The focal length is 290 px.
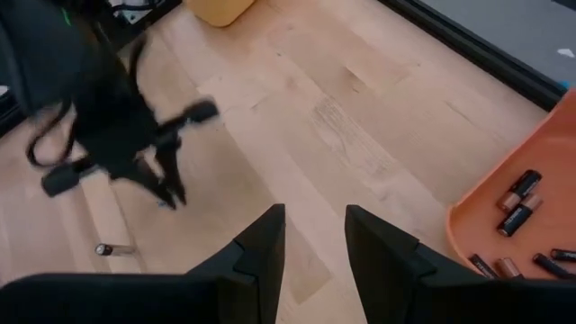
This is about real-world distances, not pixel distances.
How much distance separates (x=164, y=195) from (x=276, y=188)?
13.2 cm

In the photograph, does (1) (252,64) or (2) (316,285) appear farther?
(1) (252,64)

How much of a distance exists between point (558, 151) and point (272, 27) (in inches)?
16.08

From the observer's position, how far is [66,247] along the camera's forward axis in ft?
1.370

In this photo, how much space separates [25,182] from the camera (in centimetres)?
48.6

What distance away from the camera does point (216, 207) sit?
1.246 feet

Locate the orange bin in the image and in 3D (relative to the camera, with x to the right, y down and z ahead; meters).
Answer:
[521, 207], at (0.227, 0.042, 0.282)

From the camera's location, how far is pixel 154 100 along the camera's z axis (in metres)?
0.478

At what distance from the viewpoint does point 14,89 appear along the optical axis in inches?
7.51

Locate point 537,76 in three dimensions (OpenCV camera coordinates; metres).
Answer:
(0.271, -0.097, 0.316)

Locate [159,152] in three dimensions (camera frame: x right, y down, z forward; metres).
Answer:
(-0.135, -0.012, 0.303)

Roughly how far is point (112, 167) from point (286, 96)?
236mm

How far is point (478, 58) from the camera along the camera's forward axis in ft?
1.156

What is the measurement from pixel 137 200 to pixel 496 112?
0.477 m

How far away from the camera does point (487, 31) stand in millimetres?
359

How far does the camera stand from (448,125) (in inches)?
13.45

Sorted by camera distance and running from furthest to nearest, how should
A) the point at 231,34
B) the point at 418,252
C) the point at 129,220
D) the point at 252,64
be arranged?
the point at 231,34, the point at 252,64, the point at 129,220, the point at 418,252

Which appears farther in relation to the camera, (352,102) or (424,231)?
(352,102)
